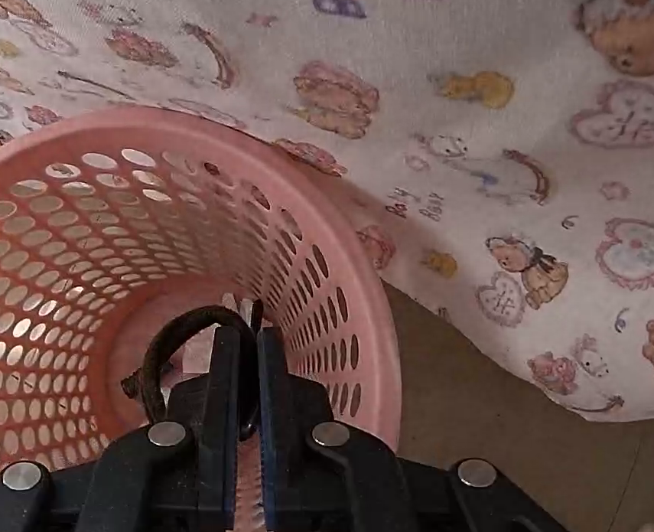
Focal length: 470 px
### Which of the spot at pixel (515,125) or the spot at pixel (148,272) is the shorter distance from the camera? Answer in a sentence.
In the depth comparison of the spot at pixel (515,125) and the spot at pixel (148,272), the closer one is the spot at pixel (515,125).

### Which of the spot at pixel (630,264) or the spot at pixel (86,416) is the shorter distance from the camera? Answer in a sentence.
In the depth comparison of the spot at pixel (630,264) and the spot at pixel (86,416), the closer one is the spot at pixel (630,264).

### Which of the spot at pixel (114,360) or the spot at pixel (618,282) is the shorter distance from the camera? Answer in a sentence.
In the depth comparison of the spot at pixel (114,360) and the spot at pixel (618,282), the closer one is the spot at pixel (618,282).

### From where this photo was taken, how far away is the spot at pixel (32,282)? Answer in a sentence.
The spot at pixel (32,282) has a depth from the camera of 10.3 in.

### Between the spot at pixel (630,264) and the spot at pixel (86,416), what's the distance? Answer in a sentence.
The segment joining the spot at pixel (630,264) and the spot at pixel (86,416) has a length of 14.6 in.

